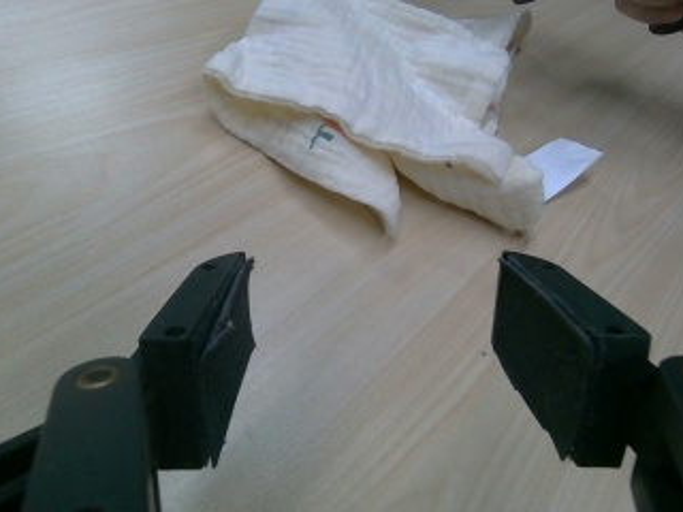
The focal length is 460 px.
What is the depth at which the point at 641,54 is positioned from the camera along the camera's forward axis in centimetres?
42.3

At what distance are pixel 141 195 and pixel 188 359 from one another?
5.45 inches

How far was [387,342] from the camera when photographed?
0.173m

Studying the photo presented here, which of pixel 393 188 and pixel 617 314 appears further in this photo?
pixel 393 188

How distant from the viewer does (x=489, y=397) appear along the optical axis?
0.170m

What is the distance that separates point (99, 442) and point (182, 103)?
205 mm

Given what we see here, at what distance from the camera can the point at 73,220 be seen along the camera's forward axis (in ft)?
0.563

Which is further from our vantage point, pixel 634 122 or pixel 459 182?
pixel 634 122

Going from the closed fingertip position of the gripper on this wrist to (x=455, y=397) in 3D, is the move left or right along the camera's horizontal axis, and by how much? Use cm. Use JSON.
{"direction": "right", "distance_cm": 3.4}

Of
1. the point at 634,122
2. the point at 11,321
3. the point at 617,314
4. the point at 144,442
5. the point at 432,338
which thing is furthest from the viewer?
the point at 634,122

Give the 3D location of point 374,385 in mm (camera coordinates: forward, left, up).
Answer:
(162, -11, -45)

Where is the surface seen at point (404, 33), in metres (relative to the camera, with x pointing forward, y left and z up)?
(0.272, -0.037, 0.131)

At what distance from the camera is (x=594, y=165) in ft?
0.934

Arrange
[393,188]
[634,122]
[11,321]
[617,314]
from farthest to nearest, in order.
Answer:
[634,122] > [393,188] > [11,321] > [617,314]

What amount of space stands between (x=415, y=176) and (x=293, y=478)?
140 mm

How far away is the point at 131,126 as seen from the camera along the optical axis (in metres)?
0.209

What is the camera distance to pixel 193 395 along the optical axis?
0.069m

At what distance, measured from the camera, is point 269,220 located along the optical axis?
195mm

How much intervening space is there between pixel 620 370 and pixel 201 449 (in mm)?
64

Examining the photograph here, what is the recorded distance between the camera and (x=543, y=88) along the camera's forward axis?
0.330 m

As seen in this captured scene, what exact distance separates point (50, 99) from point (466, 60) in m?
0.214

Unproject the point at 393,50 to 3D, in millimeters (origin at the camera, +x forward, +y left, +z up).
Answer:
(265, -30, 118)

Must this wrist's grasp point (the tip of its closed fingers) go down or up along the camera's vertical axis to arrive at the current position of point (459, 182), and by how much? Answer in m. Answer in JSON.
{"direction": "up", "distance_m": 0.040}

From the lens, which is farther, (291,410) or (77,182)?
(77,182)

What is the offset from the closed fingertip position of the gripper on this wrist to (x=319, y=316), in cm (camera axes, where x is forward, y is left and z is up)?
(6.0, 1.5, -1.6)

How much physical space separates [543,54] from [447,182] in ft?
0.751

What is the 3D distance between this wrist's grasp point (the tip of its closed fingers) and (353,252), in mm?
83
